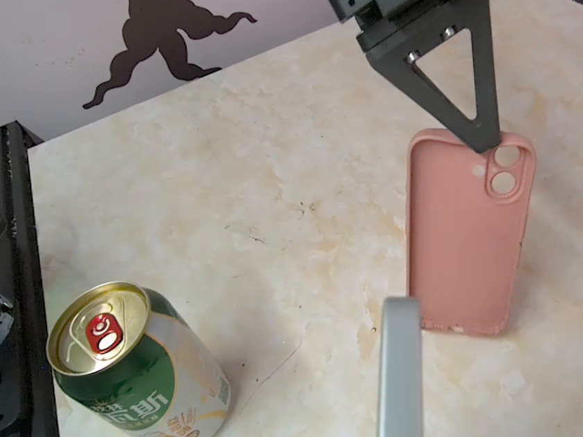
Which one is deeper in the image, the table at (302, 178) or the pink case at (465, 244)?
The table.

Compare the depth of the bare phone at (400, 380) and the spot at pixel (252, 118); which is closer to the camera?
The bare phone at (400, 380).

How much farther off is the spot at pixel (3, 155) than the spot at pixel (385, 407), in inches?
22.8 inches.

Which has the lower depth value, the spot at pixel (285, 307) or the spot at pixel (335, 77)?
The spot at pixel (285, 307).

Between the spot at pixel (307, 420) and the spot at pixel (153, 386), which is further from where the shot was taken?
The spot at pixel (307, 420).

Measure how far the table at (302, 178) and the pink case at (465, 244) are from each other. Answer in inches.
9.3 inches.

